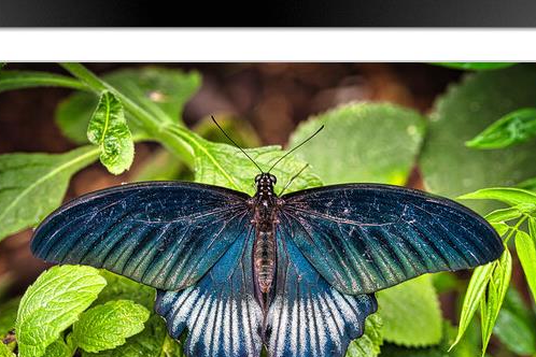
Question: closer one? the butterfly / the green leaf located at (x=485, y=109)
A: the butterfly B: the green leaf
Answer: A: the butterfly

